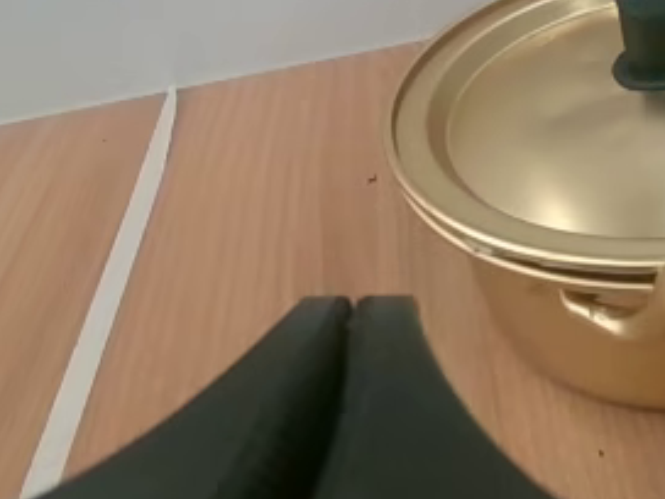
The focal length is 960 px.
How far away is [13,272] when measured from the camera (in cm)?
41.8

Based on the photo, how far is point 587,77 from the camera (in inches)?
10.70

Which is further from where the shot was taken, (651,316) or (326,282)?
(326,282)

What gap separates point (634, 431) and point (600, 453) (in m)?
0.01

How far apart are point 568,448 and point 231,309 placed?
5.56 inches

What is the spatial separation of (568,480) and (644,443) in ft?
0.08

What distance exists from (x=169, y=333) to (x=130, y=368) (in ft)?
0.06

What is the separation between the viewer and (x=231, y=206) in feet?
1.36

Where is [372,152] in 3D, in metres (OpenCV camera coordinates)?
(0.018, -0.043, 0.418)

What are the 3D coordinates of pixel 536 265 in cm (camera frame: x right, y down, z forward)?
(5.0, 0.4, 22.9)

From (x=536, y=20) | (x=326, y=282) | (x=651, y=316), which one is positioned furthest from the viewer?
(x=326, y=282)

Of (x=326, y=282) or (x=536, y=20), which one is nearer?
(x=536, y=20)

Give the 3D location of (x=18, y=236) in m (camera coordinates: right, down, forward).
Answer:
(-0.136, -0.007, 0.441)

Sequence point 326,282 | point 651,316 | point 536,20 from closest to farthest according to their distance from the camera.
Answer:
point 651,316 → point 536,20 → point 326,282

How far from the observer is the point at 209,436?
0.09m

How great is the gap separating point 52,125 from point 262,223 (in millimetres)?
177

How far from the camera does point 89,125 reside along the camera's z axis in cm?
50.7

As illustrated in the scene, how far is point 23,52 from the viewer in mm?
507

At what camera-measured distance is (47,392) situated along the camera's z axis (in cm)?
35.3

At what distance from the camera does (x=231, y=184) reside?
1.403 feet

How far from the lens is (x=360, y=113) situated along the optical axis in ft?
1.46

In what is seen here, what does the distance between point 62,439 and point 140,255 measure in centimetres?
9.2
